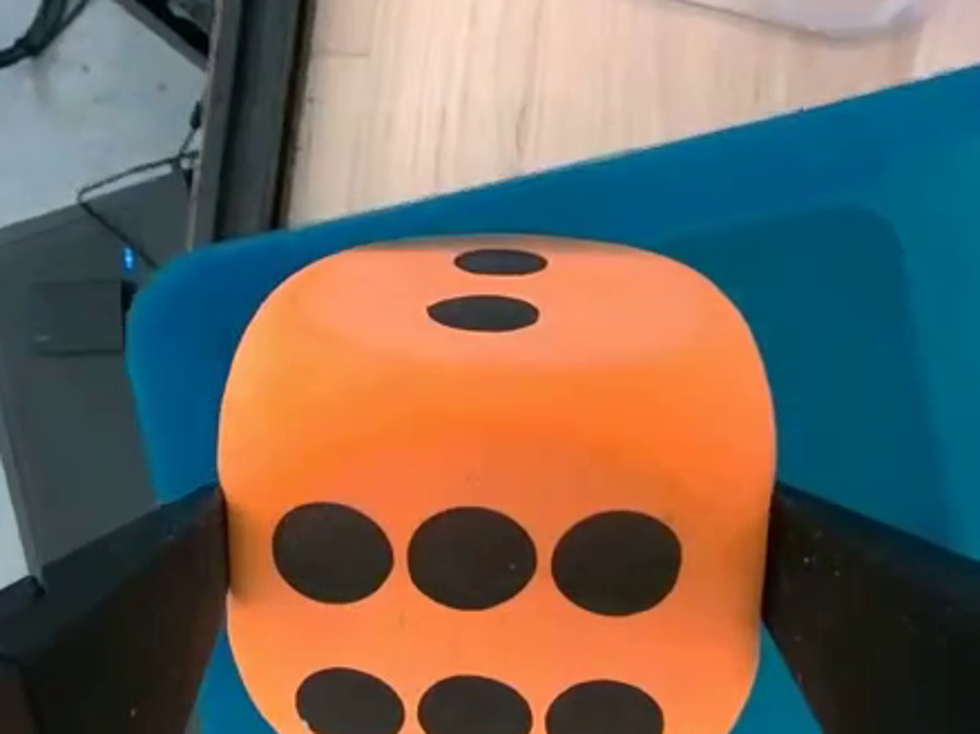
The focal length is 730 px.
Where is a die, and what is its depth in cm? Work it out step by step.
Position in the image: (496, 447)
Edge pixels: (228, 501), (769, 501)
Apparent size = 769 - 228 = 541 px
Real size ≈ 7.1 cm
Depth = focal length * real size / apparent size = 730 * 7.1 / 541 = 9.6 cm
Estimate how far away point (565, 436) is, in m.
0.089
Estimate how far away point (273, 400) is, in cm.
9.6
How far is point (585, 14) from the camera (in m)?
0.191
